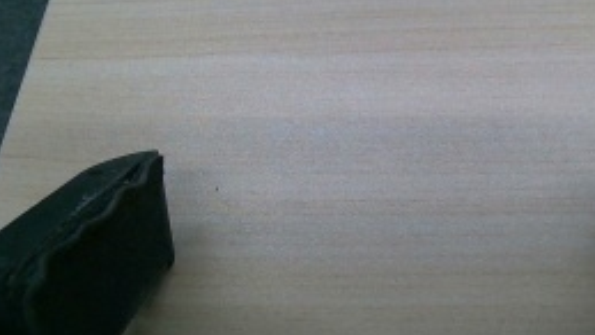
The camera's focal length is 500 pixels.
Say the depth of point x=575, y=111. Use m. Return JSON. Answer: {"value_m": 0.103}
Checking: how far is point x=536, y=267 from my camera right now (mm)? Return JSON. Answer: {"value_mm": 91}
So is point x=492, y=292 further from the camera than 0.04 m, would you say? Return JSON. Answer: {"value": true}
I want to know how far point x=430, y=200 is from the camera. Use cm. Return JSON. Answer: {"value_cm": 9.9}
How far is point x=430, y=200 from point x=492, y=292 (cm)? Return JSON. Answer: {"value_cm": 2.1}
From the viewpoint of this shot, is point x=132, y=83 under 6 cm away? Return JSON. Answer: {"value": false}
